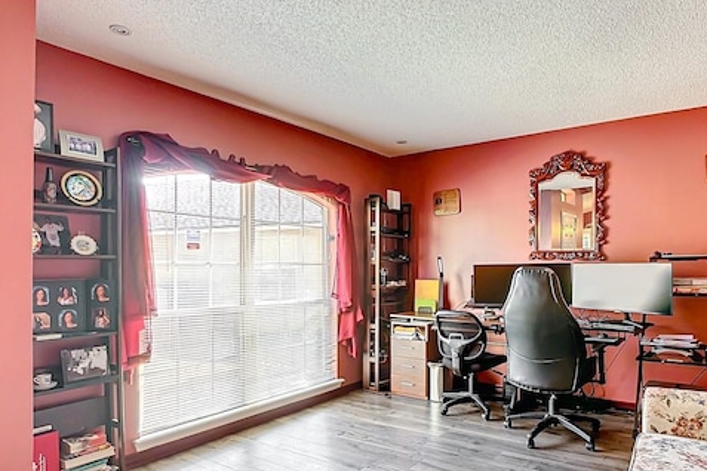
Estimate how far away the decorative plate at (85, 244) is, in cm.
252.0
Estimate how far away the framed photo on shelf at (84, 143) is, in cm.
250.6
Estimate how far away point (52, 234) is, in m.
2.434
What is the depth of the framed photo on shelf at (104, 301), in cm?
258.6
